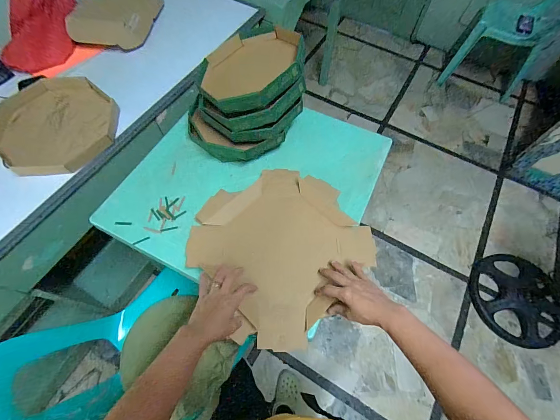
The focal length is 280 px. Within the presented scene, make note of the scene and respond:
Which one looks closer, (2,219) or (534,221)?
(2,219)

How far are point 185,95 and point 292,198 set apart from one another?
1.711ft

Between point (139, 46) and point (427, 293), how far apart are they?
1530 millimetres

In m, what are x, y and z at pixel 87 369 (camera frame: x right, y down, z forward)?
(-0.774, 0.641, 1.129)

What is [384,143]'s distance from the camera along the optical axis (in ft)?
2.672

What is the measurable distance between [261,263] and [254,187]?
19.8 cm

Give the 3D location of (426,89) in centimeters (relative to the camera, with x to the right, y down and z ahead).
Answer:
(99.0, -81.4, 189.8)

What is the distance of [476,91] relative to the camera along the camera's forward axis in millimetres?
1919

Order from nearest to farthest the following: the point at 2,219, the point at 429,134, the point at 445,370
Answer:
1. the point at 445,370
2. the point at 2,219
3. the point at 429,134

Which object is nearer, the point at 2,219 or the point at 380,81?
the point at 2,219

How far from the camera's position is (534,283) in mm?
1257

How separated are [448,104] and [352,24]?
3.737 ft

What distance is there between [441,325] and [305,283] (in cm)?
97.5

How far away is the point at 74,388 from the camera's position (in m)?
1.112

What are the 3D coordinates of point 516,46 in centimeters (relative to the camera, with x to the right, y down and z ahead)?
(152.4, -105.5, 180.7)

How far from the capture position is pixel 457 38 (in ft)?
6.448

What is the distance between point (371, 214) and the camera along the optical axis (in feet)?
4.876

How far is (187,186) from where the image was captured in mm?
724

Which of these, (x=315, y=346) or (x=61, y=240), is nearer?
(x=61, y=240)

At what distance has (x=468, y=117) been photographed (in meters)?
1.859

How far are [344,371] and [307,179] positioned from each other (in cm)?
88.6

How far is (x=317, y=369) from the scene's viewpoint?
1.171 m

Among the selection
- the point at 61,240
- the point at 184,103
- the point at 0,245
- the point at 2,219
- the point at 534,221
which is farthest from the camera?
the point at 534,221
